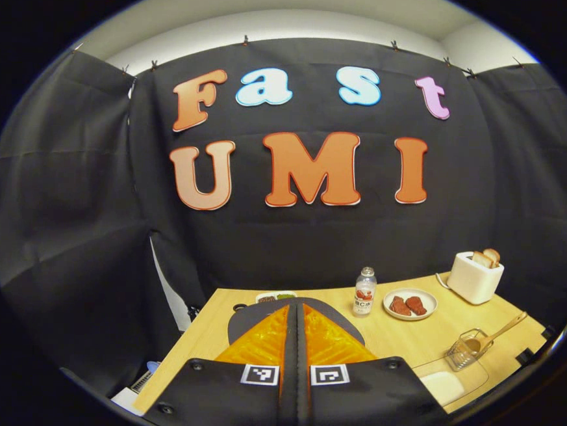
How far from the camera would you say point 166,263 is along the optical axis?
925 millimetres

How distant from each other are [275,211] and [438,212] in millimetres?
719

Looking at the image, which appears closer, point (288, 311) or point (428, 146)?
point (288, 311)

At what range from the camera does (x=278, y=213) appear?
2.624 ft

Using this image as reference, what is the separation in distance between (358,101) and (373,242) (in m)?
0.660

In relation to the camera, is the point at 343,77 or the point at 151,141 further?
the point at 151,141

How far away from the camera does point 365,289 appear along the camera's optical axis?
0.540 metres

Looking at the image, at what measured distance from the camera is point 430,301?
54.3 cm

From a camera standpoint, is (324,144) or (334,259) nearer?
(324,144)

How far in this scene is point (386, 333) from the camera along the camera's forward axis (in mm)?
458

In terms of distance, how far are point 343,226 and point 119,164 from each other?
105.1 cm

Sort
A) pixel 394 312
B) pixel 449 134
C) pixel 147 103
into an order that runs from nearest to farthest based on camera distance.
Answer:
pixel 394 312
pixel 449 134
pixel 147 103

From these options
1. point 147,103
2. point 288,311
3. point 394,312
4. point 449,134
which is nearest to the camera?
point 288,311

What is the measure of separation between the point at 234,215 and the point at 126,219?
1.688 ft

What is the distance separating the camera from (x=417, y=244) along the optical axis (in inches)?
30.30

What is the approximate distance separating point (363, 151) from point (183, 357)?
0.978 metres

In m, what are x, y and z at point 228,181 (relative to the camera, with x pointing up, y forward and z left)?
(0.143, 0.793, 0.216)

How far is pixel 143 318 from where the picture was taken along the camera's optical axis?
0.729 meters

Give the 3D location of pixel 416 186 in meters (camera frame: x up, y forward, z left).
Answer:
(0.126, 0.730, -0.550)

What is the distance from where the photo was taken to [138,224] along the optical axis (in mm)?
808

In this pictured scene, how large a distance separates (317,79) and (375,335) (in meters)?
1.063

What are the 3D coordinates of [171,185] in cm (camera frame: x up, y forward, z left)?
(14.4, 85.2, 51.9)

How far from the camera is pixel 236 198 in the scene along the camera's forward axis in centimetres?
80.7
